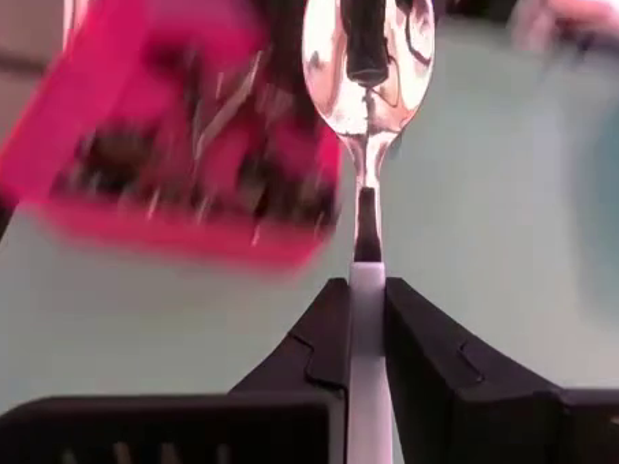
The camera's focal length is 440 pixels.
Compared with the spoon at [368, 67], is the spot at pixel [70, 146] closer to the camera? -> No
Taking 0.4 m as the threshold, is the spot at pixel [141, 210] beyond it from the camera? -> No
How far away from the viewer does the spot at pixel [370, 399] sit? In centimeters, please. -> That's 8.8 cm.
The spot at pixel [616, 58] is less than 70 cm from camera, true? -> Yes
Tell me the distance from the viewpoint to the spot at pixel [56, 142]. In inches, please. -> Close to 10.9 in.
